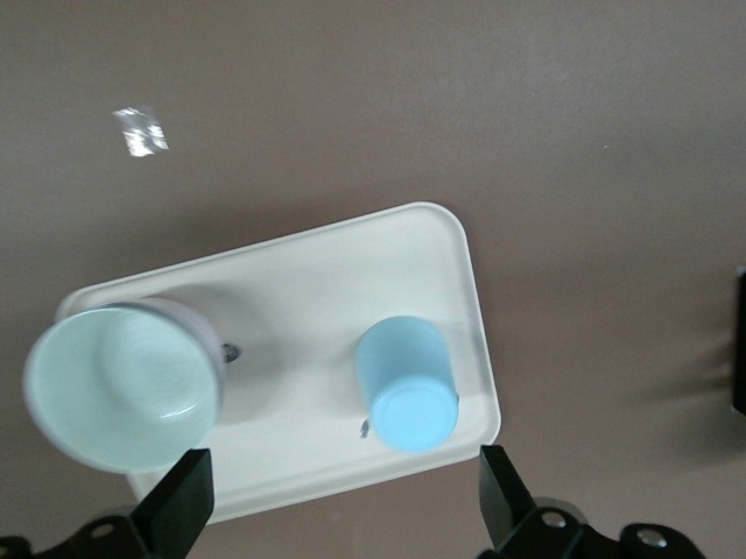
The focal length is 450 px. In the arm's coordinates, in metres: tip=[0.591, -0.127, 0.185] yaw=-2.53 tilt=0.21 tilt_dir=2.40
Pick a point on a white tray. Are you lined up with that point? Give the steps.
White tray: pixel (296, 297)
Where the gripper would land: (350, 295)
Gap right in the picture ≈ -0.040 m
Gap up in the picture ≈ 0.000 m
Picture right, in the arm's axes = (cos(yaw), sin(yaw)) = (cos(-2.53), sin(-2.53)) = (-0.819, -0.574)
Picture up, in the arm's axes = (-sin(yaw), cos(yaw)) = (0.574, -0.819)
Move = gap right × picture right + gap up × picture up = -0.040 × (-0.819, -0.574) + 0.000 × (0.574, -0.819) = (0.033, 0.023) m
Target = tip + move = (0.591, -0.127) + (0.033, 0.023) = (0.624, -0.104) m
Length of the move = √(0.033² + 0.023²) = 0.040 m
Lined up (within 0.02 m)? 0.040 ≥ 0.02, so no
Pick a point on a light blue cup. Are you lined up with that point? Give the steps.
Light blue cup: pixel (402, 360)
Where the gripper would land: (350, 295)
Gap right in the picture ≈ 0.034 m
Gap up in the picture ≈ -0.026 m
Picture right, in the arm's axes = (cos(yaw), sin(yaw)) = (cos(-2.53), sin(-2.53)) = (-0.819, -0.574)
Picture up, in the arm's axes = (-sin(yaw), cos(yaw)) = (0.574, -0.819)
Move = gap right × picture right + gap up × picture up = 0.034 × (-0.819, -0.574) + (-0.026) × (0.574, -0.819) = (-0.043, 0.002) m
Target = tip + move = (0.591, -0.127) + (-0.043, 0.002) = (0.548, -0.125) m
Length of the move = √((-0.043)² + 0.002²) = 0.043 m
Lined up (within 0.02 m)? 0.043 ≥ 0.02, so no
